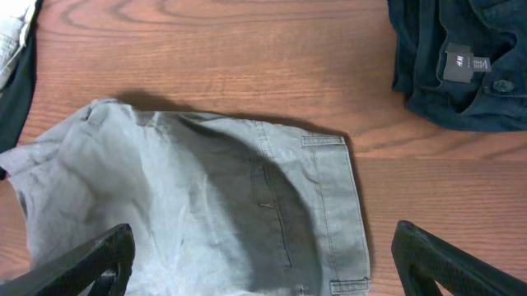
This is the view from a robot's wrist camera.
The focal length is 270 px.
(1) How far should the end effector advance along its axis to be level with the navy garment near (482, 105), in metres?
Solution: 0.194m.
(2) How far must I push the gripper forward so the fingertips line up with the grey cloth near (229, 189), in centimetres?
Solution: Something like 15.6cm.
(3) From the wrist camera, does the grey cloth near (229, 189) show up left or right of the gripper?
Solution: I'd say left.
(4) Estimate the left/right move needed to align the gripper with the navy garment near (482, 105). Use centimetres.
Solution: It's 22.6cm right.
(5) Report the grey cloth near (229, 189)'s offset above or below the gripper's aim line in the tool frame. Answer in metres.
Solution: It's 0.080m down.
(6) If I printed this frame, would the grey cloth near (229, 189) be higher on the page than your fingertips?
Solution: Yes.
